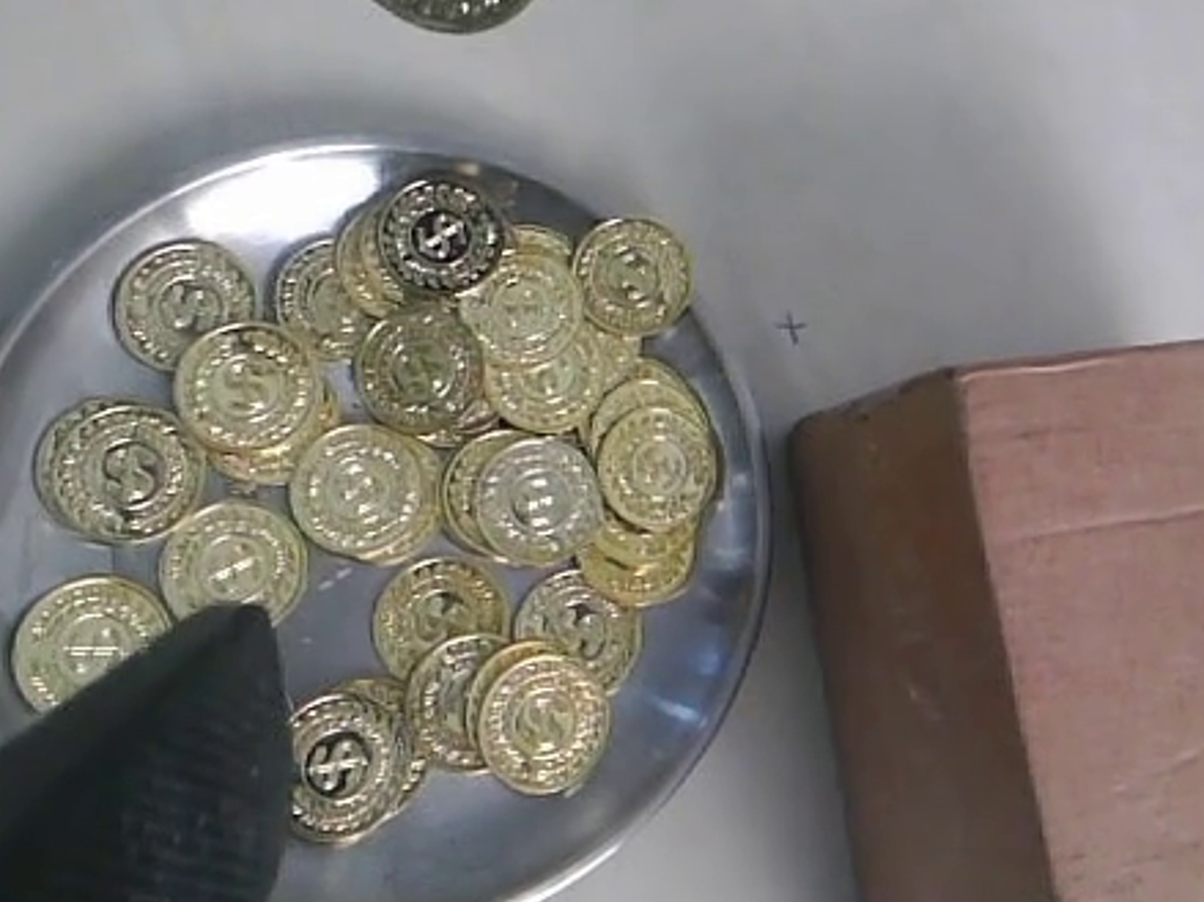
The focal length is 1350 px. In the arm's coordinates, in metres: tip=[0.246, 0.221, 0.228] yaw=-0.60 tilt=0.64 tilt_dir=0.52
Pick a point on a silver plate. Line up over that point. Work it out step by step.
Silver plate: pixel (470, 856)
Where the gripper would land: (435, 628)
Error right in the image ≈ 0.011 m
Error up in the image ≈ -0.055 m
Image right, in the arm's axes = (cos(yaw), sin(yaw)) = (cos(-0.60), sin(-0.60)) = (0.825, -0.565)
Image up, in the arm's axes = (-sin(yaw), cos(yaw)) = (0.565, 0.825)
Move = error right × image right + error up × image up = 0.011 × (0.825, -0.565) + (-0.055) × (0.565, 0.825) = (-0.022, -0.052) m
New position = tip + move = (0.246, 0.221) + (-0.022, -0.052) = (0.224, 0.169) m
Distance to move = √((-0.022)² + (-0.052)²) = 0.056 m
Lined up to begin with (within 0.02 m)? 0.056 ≥ 0.02, so no
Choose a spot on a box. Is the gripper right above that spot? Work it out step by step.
Box: pixel (1049, 544)
Where the gripper would land: (435, 628)
Error right in the image ≈ 0.120 m
Error up in the image ≈ 0.021 m
Image right, in the arm's axes = (cos(yaw), sin(yaw)) = (cos(-0.60), sin(-0.60)) = (0.825, -0.565)
Image up, in the arm's axes = (-sin(yaw), cos(yaw)) = (0.565, 0.825)
Move = error right × image right + error up × image up = 0.120 × (0.825, -0.565) + 0.021 × (0.565, 0.825) = (0.111, -0.050) m
New position = tip + move = (0.246, 0.221) + (0.111, -0.050) = (0.357, 0.171) m
Distance to move = √(0.111² + (-0.050)²) = 0.122 m
Lined up (within 0.02 m)? 0.122 ≥ 0.02, so no
